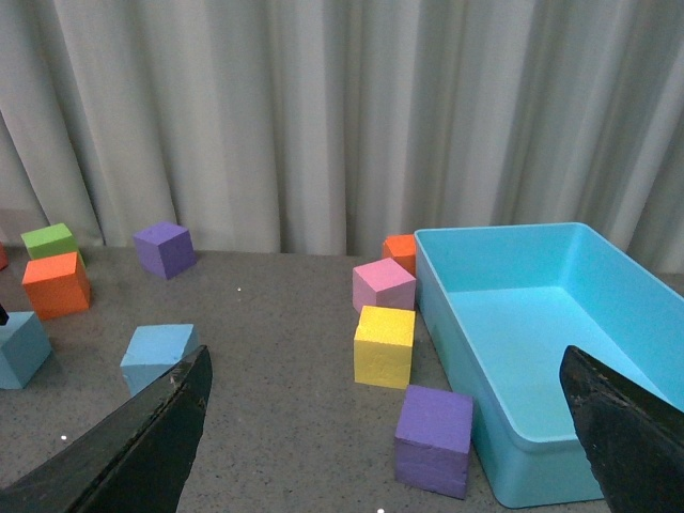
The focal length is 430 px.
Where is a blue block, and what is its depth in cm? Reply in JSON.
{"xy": [157, 347], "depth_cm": 42.4}
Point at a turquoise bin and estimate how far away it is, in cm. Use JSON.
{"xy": [509, 294], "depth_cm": 60.2}
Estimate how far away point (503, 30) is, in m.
0.542
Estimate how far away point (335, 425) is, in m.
0.416
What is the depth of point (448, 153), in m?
0.680
